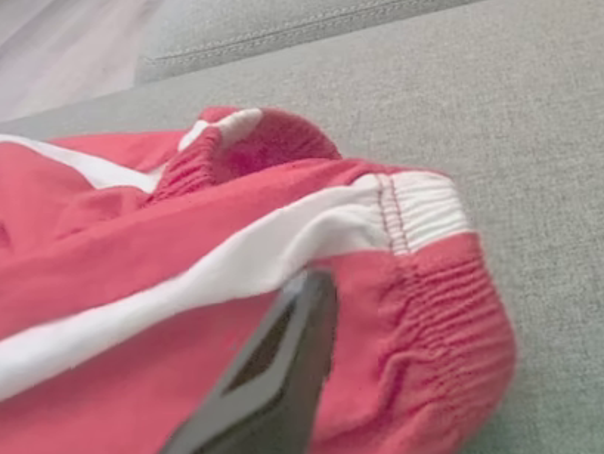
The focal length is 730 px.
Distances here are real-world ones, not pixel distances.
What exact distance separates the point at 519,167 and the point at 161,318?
0.123 meters

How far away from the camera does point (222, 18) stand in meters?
0.603

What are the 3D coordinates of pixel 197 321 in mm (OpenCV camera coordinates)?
(-21, 20, 163)

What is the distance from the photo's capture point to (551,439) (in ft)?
0.494

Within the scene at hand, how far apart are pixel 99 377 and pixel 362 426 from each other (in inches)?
2.41

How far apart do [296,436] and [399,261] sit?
0.200 feet

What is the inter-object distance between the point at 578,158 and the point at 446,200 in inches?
3.59

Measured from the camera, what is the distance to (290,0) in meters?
0.585

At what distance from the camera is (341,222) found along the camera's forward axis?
151 mm

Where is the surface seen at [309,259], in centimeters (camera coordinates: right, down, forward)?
(0.2, 0.7, 15.4)

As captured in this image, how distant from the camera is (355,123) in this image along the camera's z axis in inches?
11.31

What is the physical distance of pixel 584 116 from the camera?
0.781ft

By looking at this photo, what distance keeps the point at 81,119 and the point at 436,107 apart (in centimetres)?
20.7

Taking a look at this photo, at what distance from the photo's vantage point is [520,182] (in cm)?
22.0

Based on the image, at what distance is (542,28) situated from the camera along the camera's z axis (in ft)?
1.029

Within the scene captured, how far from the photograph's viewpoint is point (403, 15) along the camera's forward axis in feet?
1.809

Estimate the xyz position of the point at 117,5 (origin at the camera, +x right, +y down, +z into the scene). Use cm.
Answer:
(-49.9, -61.8, 219.8)

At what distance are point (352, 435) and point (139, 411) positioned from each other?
0.046 metres
